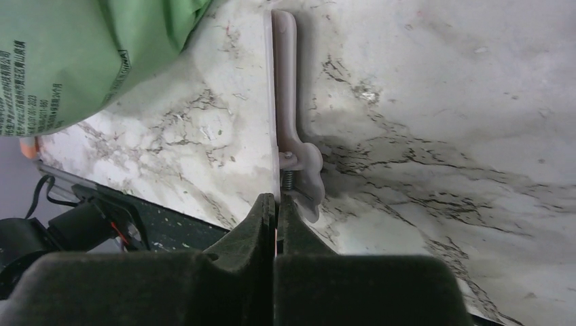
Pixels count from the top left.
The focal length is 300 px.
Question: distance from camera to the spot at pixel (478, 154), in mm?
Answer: 111 millimeters

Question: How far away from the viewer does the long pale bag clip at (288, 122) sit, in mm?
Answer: 143 millimeters

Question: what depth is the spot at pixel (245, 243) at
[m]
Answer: 0.09 meters

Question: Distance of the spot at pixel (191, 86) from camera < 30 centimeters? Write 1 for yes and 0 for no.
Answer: 1

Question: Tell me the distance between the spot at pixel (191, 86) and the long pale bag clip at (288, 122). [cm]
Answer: 9 centimeters

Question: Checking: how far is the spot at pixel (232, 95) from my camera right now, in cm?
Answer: 17 centimeters

